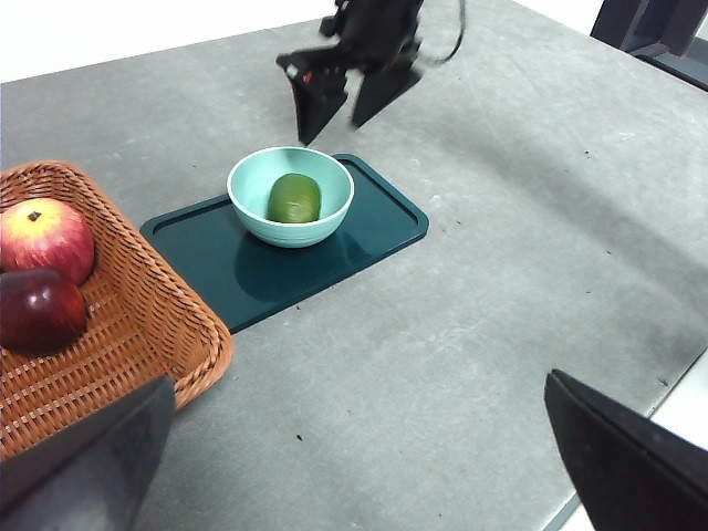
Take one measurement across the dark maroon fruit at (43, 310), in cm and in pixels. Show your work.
Real span ≈ 6.5 cm
Opposite edges: (43, 268), (43, 355)
Apparent span = 355 - 268 = 87 px
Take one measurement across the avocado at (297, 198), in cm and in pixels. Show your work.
Real span ≈ 5.1 cm
Opposite edges: (269, 198), (321, 198)
Apparent span = 321 - 269 = 52 px
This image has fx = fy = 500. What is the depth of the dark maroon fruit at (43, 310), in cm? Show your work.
Depth = focal length · real span / apparent span = 500 · 6.5 / 87 = 37.4 cm
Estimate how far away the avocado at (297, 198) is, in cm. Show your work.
Depth = focal length · real span / apparent span = 500 · 5.1 / 52 = 49.0 cm
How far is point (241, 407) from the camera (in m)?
0.39
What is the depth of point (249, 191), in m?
0.50
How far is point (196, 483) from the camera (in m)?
0.34
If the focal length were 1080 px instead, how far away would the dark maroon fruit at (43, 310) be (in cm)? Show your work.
Depth = focal length · real span / apparent span = 1080 · 6.5 / 87 = 80.7 cm
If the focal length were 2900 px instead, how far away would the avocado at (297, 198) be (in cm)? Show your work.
Depth = focal length · real span / apparent span = 2900 · 5.1 / 52 = 284.4 cm
